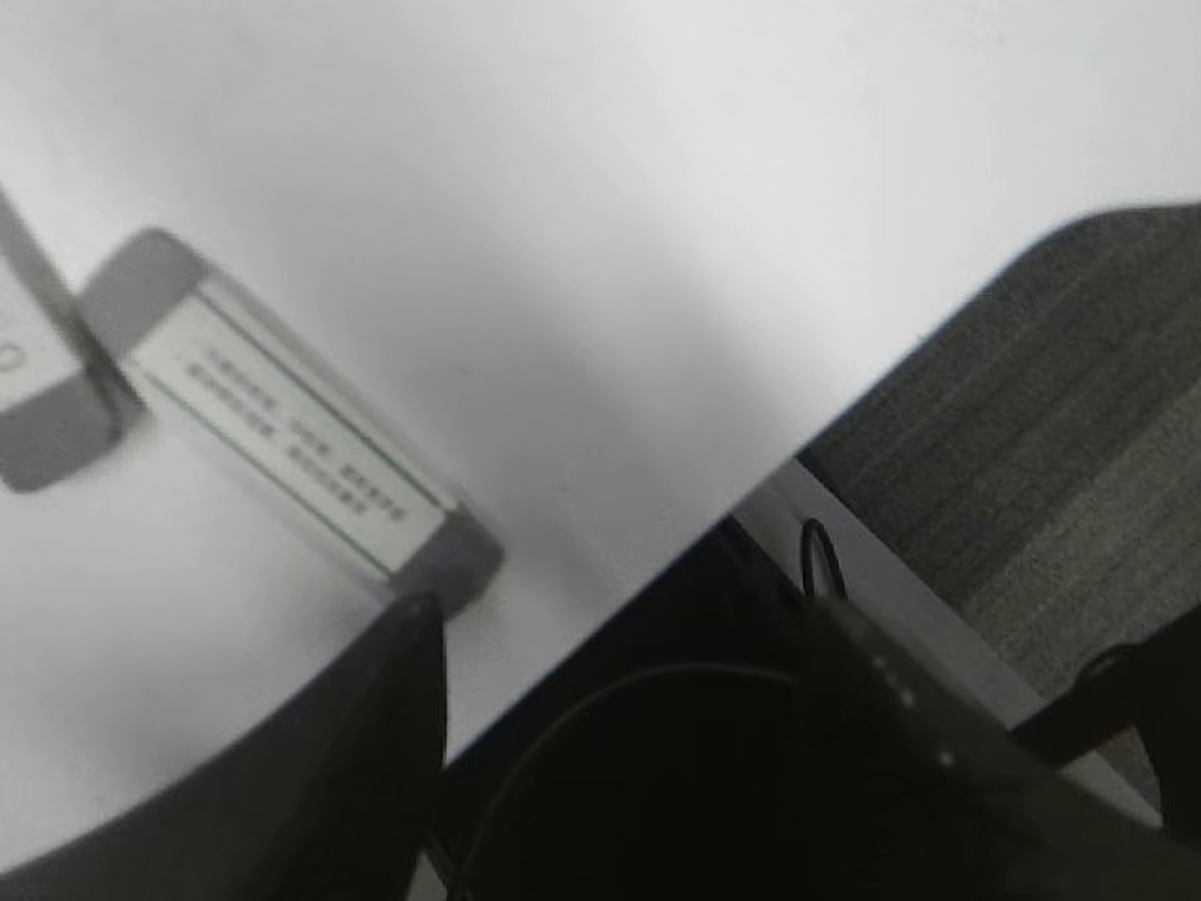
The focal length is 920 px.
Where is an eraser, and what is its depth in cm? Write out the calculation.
Pixel: (214, 365)
Edges: (106, 267), (471, 596)
Size in the image = √((471 - 106)² + (596 - 267)²) = 491 px
Physical size ≈ 6.9 cm
Distance from the camera = focal length · physical size / size in the image = 920 · 6.9 / 491 = 12.9 cm
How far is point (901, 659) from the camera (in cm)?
9.9
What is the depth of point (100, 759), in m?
0.133
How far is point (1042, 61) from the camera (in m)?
0.163
